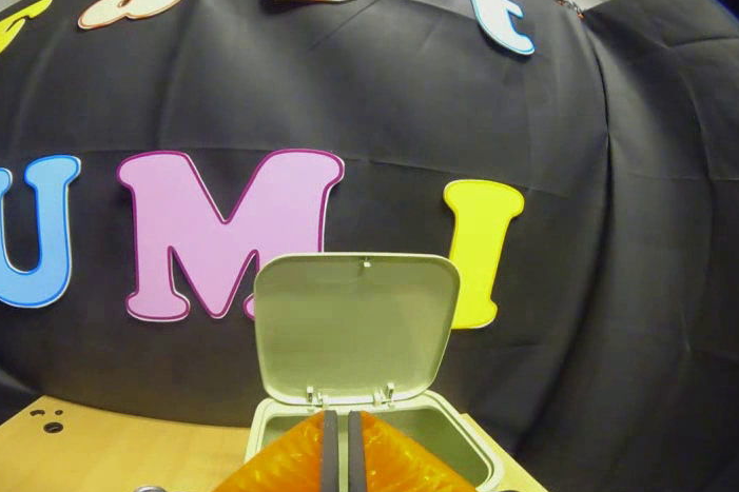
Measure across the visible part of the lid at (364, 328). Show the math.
Actual size ≈ 19.8 cm
Opposite edges: (255, 328), (450, 328)
Size in pixels = 450 - 255 = 195 px
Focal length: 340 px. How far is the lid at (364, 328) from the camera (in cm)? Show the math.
Distance = focal length · actual size / size in pixels = 340 · 19.8 / 195 = 34.5 cm
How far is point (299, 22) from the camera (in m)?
0.409
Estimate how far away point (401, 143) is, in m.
0.481
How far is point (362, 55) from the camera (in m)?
0.438
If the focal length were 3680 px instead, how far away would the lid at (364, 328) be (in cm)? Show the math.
Distance = focal length · actual size / size in pixels = 3680 · 19.8 / 195 = 373.7 cm
